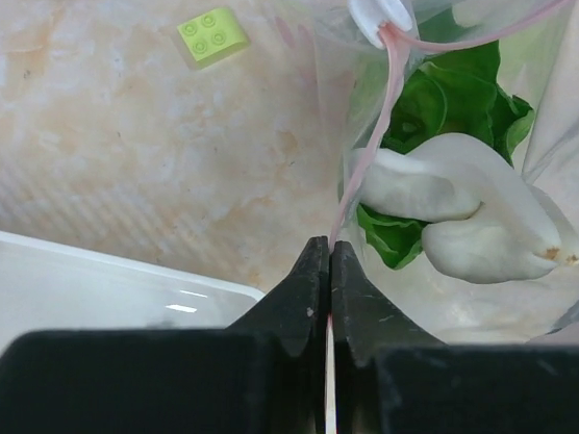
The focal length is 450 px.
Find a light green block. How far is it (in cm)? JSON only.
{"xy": [214, 36], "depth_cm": 34.9}
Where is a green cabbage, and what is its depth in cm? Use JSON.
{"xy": [451, 101], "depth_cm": 22.9}
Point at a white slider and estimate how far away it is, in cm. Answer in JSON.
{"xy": [379, 5], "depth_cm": 11.5}
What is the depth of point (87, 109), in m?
0.34
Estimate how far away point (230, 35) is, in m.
0.36
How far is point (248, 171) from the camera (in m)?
0.36
